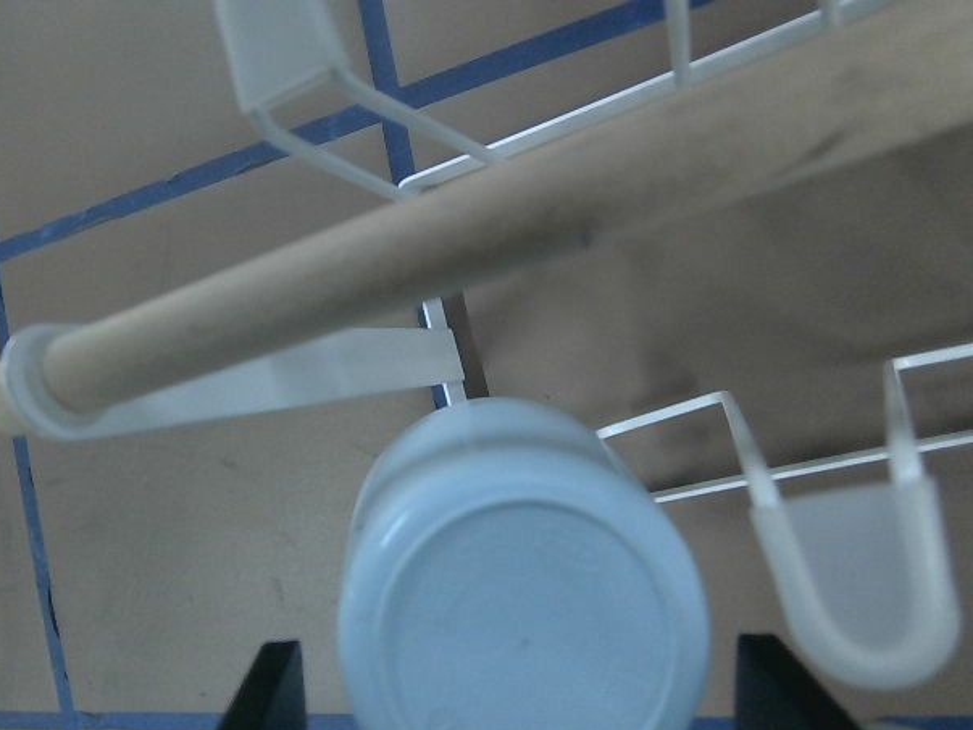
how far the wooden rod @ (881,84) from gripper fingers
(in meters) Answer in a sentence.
The separation between the fingertips and the wooden rod @ (881,84) measures 0.128 meters.

